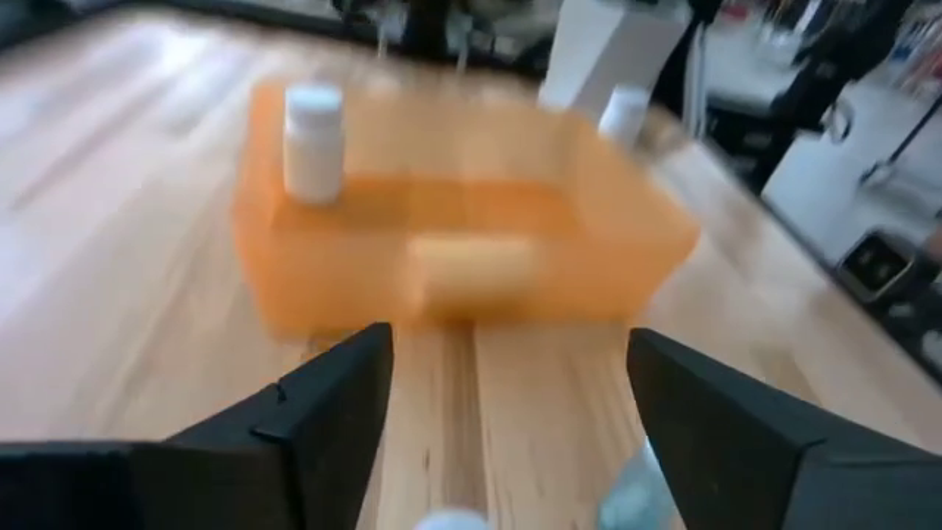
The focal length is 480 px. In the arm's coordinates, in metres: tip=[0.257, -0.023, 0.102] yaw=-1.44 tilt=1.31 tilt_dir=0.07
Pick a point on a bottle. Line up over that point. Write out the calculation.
Bottle: at (312, 100)
Spot straight below the gripper: below the image
Gap right in the image ≈ -0.109 m
Gap up in the image ≈ 0.225 m
Image right, in the arm's axes = (cos(yaw), sin(yaw)) = (cos(-1.44), sin(-1.44)) = (0.130, -0.991)
Image up, in the arm's axes = (-sin(yaw), cos(yaw)) = (0.991, 0.130)
Move = gap right × image right + gap up × image up = -0.109 × (0.130, -0.991) + 0.225 × (0.991, 0.130) = (0.209, 0.137) m
Target = tip + move = (0.257, -0.023) + (0.209, 0.137) = (0.466, 0.114) m
Distance to move = √(0.209² + 0.137²) = 0.250 m
Lined up already (within 0.02 m)? 0.250 ≥ 0.02, so no
